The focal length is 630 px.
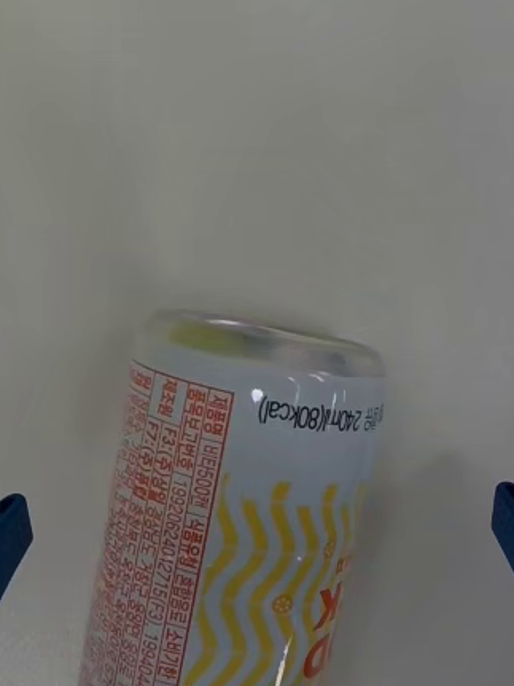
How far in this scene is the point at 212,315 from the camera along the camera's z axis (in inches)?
5.88

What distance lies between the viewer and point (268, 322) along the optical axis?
0.504 feet

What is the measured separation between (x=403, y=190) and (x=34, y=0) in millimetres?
102

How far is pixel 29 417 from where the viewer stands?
0.518ft

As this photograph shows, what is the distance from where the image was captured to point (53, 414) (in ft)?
0.518

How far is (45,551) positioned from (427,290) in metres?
0.116

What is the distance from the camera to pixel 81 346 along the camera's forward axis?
6.17 inches

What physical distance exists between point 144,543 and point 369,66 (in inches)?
4.74

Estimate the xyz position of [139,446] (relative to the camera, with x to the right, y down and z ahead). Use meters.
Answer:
(-0.022, 0.019, 0.115)

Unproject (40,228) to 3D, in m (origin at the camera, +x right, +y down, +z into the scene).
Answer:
(-0.054, -0.029, 0.156)

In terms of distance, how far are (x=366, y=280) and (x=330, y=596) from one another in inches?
2.88

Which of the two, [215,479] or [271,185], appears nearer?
[215,479]

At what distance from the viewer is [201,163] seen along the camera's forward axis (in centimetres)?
15.3

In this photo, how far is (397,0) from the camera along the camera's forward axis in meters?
0.149

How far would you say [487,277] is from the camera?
15.2 cm

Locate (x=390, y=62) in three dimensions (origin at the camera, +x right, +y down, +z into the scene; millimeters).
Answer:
(33, -69, 150)

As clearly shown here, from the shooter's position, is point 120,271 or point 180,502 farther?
point 120,271

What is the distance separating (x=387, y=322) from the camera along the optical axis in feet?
0.505

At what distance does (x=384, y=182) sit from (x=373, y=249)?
0.054ft

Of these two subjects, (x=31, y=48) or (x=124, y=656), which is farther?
(x=31, y=48)
